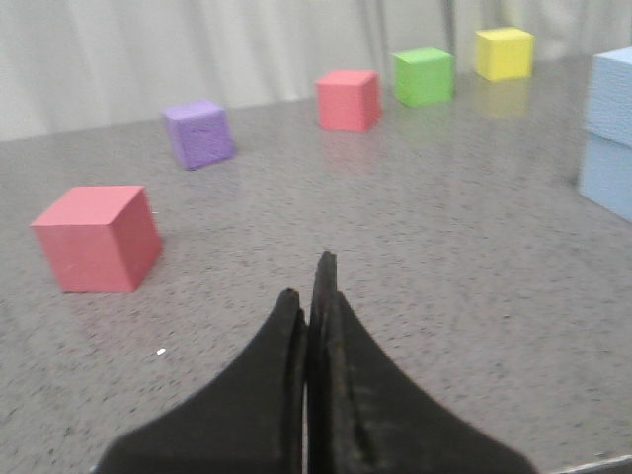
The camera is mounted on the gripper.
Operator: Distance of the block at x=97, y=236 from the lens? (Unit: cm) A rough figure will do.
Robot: Roughly 34 centimeters from the viewpoint.
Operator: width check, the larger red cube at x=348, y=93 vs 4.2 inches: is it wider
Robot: No.
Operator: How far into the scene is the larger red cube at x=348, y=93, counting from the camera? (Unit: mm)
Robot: Estimated at 586 millimeters.
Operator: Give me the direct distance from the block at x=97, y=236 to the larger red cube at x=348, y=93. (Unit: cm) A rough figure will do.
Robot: Best guess: 35 centimeters.
